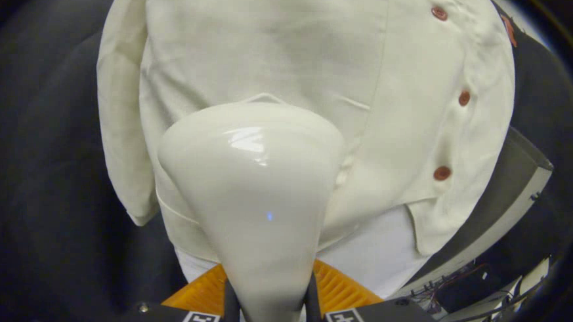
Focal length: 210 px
Q1. Tell me how far into the scene the cream shirt at pixel column 277, row 33 sits, measured from the camera.
A1. 9.2 cm

Q2. What's the camera's distance to point column 326, row 278?
A2. 10.9 cm

Q3. Taking 23 cm as the threshold, is point column 319, row 273 beyond it from the camera? True or false?
A3. false

Q4. depth of point column 337, row 288
A4. 9.7 cm

Q5. Camera distance of point column 213, row 284?
A5. 9.8 cm

Q6. Could you tell me how far apart the cream shirt at pixel column 277, row 33 and point column 327, row 92 really are?
A6. 4.7 cm

